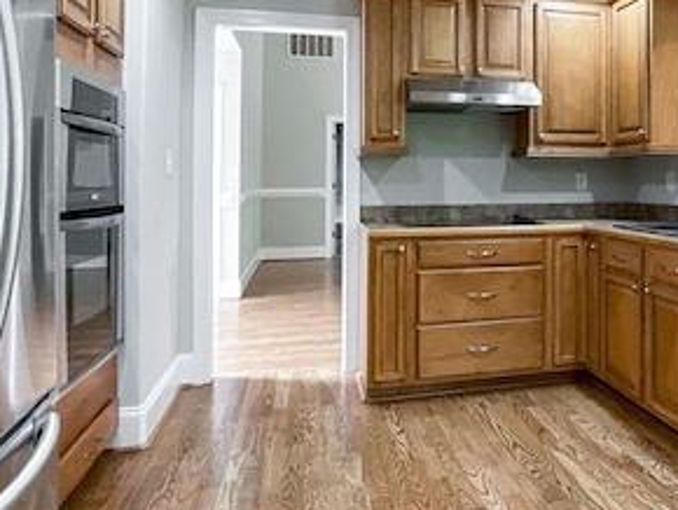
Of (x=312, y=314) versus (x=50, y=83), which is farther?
(x=312, y=314)

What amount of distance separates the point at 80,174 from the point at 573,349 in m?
2.49

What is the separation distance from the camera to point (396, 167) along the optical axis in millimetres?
4024

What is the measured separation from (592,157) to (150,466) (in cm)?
288

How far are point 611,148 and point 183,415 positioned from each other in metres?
2.74

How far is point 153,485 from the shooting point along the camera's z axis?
107 inches

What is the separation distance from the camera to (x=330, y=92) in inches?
357

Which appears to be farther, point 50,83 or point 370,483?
point 370,483

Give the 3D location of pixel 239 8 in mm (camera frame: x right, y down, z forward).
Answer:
(-526, -1441, 3938)

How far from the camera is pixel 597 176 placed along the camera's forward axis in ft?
13.5

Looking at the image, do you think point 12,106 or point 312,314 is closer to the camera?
point 12,106

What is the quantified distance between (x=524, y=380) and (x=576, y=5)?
2241 mm

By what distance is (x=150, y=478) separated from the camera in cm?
279

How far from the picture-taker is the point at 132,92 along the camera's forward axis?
9.92ft

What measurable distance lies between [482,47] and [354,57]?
77 centimetres

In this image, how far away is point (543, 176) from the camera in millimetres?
4083

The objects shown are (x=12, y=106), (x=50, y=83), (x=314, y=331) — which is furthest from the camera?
(x=314, y=331)

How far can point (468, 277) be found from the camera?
134 inches

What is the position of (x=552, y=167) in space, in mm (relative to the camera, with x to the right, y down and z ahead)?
(1419, -580, 4081)

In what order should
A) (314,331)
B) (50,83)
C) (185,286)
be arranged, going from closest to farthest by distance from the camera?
(50,83)
(185,286)
(314,331)

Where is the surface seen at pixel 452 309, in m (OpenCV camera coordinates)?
(0.62, 0.28, 3.43)

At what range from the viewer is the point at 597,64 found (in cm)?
367

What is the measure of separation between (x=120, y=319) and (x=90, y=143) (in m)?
0.76
